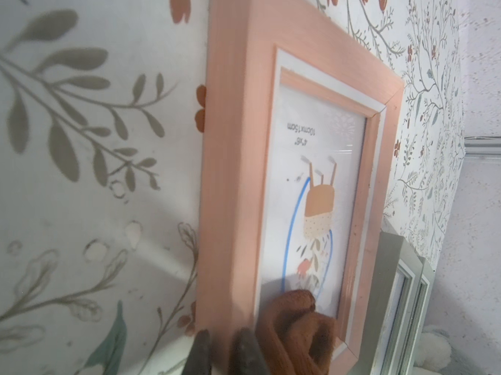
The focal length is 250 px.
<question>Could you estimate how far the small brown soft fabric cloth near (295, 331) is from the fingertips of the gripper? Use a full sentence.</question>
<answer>From the end effector fingertips to the small brown soft fabric cloth near (295, 331) it is 0.035 meters.</answer>
